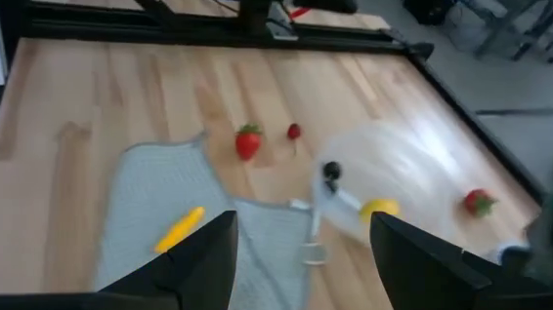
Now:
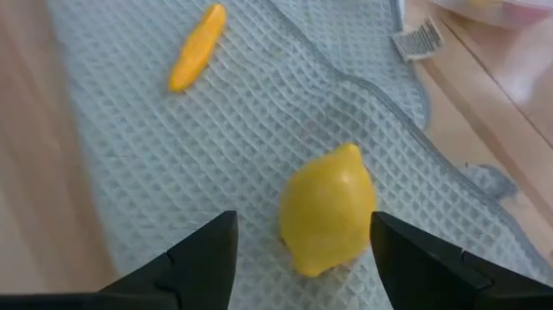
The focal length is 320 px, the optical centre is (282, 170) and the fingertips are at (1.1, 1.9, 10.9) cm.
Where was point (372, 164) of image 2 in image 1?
out of view
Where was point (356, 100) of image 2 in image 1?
[259, 285]
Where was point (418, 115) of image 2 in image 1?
[296, 303]
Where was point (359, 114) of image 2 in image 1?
[256, 294]
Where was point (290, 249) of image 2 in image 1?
out of view
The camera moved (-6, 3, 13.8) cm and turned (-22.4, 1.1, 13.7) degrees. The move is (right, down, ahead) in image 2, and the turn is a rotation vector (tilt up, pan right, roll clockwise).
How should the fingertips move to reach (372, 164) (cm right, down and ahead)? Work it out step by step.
Same point in image 1: out of view, so can't triangulate
Estimated depth ≈ 17.1 cm
Right of the camera = (x − centre x) × depth ÷ focal length = (372 − 282) × 17.1 ÷ 320 = 4.8 cm
Down from the camera = (y − centre y) × depth ÷ focal length = (164 − 170) × 17.1 ÷ 320 = -0.3 cm
Offset = (right, down, depth) − fingertips = (4.8, -0.3, 17.1) − (1.1, 1.9, 10.9) = (3.7, -2.2, 6.2) cm
Is that point where the fingertips would close? no
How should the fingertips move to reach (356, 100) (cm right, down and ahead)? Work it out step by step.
Same point in image 1: (259, 285)
Lens distortion: small
With the camera's turn undone = (259, 285) rotated by (22.4, -1.1, -13.7) degrees = (266, 159)
Disparity in x = 266 − 356 = -90 px
Pixels from centre = 266 − 282 = -16 px
Depth = (focal length × move right − pixels from centre × move ahead) ÷ disparity = (320 × (-6) − (-16) × 13.8) ÷ (-90) = (-1920 − (-220.8)) ÷ (-90) = -1699.2 ÷ (-90) = 18.9 cm
Right of the camera = (x − centre x) × depth ÷ focal length = (356 − 282) × 18.9 ÷ 320 = 4.4 cm
Down from the camera = (y − centre y) × depth ÷ focal length = (100 − 170) × 18.9 ÷ 320 = -4.1 cm
Offset = (right, down, depth) − fingertips = (4.4, -4.1, 18.9) − (1.1, 1.9, 10.9) = (3.3, -6.0, 8.0) cm
Is that point where the fingertips would close? no
